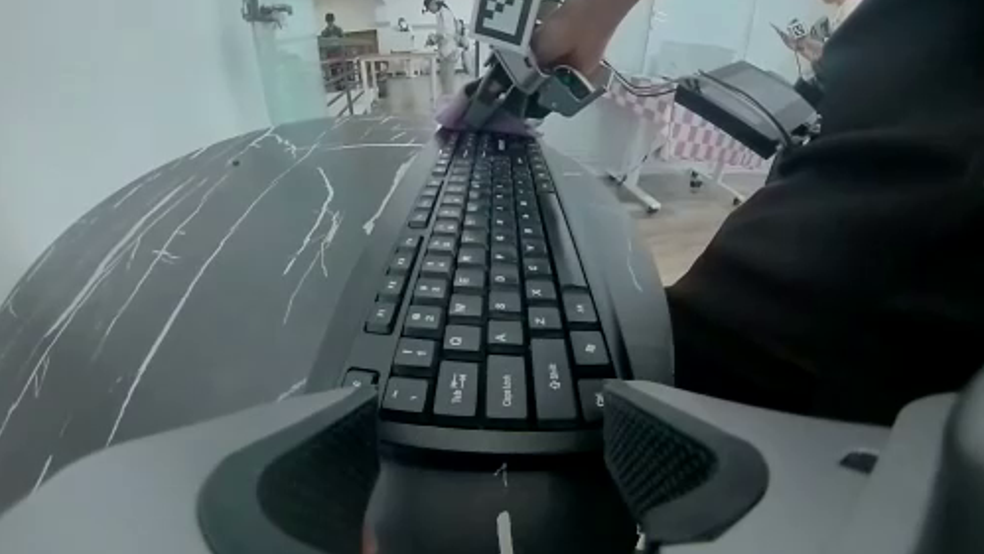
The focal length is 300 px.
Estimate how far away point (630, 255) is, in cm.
20.2
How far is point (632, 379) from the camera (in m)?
0.128
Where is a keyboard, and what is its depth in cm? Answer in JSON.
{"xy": [486, 322], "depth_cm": 13.9}
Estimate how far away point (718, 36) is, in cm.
157.8
